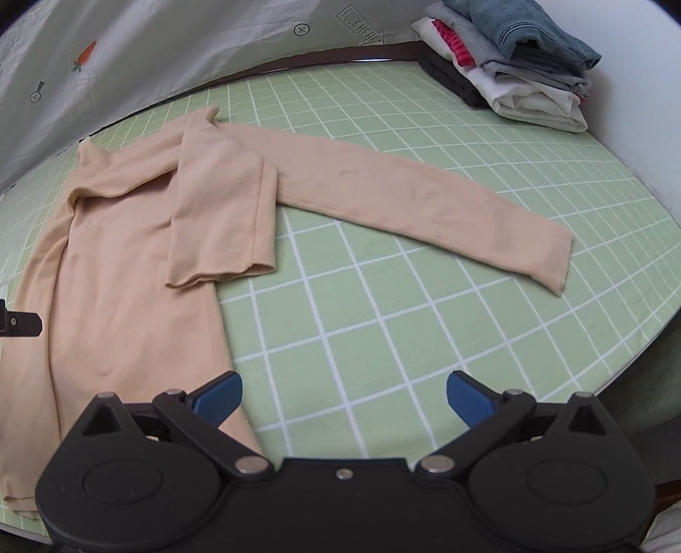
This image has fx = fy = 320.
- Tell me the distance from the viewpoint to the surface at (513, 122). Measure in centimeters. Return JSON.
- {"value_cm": 39.0}
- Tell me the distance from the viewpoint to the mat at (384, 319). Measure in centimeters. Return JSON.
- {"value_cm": 20.6}
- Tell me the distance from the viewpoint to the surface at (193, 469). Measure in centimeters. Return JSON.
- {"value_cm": 4.9}
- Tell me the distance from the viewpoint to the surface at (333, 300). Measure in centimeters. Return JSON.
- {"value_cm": 21.3}
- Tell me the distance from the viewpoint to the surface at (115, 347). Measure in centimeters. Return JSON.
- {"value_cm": 18.6}
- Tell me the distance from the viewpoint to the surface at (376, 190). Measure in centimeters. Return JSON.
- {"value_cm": 27.0}
